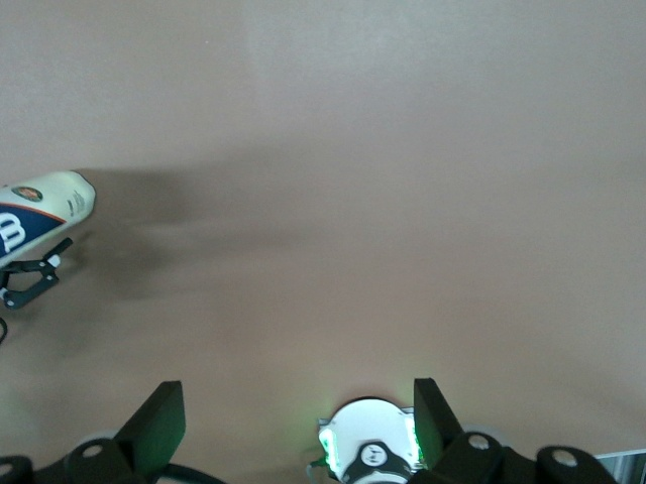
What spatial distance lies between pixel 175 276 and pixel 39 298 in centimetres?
22.0

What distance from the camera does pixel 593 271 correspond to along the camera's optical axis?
0.637 metres

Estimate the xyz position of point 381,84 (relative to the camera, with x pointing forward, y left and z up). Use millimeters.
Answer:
(518, -74, 213)

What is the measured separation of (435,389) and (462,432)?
0.89 inches

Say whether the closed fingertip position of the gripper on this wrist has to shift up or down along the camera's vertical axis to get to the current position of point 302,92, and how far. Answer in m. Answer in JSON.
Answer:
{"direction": "up", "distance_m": 0.261}

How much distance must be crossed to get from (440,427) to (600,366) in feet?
2.565

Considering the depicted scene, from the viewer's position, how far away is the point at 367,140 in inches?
21.45

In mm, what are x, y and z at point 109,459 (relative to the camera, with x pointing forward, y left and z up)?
(99, 55, -55)

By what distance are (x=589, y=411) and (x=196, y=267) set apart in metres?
0.788

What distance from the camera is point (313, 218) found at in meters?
0.583

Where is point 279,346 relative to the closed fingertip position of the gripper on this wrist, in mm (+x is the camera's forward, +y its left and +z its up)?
(502, 68, -116)

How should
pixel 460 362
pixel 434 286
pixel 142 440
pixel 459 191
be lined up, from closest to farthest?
pixel 142 440
pixel 459 191
pixel 434 286
pixel 460 362

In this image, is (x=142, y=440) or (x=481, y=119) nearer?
(x=142, y=440)

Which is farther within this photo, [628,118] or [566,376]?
[566,376]

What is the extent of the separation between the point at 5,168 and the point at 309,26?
458 mm

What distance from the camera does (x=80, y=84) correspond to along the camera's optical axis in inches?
19.72

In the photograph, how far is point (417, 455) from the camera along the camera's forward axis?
0.670 meters

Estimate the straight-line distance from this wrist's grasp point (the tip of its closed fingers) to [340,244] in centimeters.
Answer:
44.2

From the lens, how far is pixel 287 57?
19.75 inches

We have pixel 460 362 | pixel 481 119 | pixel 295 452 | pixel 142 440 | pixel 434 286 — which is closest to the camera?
pixel 142 440

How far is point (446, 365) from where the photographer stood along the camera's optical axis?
697 mm

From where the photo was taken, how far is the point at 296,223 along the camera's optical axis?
0.585 meters

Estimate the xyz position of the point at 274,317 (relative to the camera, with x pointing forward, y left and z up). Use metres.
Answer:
(0.644, 0.084, -0.121)

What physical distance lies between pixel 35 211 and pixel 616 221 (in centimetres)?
79.4

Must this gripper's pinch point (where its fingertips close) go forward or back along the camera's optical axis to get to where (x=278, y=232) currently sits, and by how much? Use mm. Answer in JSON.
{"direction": "forward", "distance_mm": 425}

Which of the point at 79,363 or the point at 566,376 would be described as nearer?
the point at 79,363

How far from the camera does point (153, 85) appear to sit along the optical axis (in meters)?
0.505
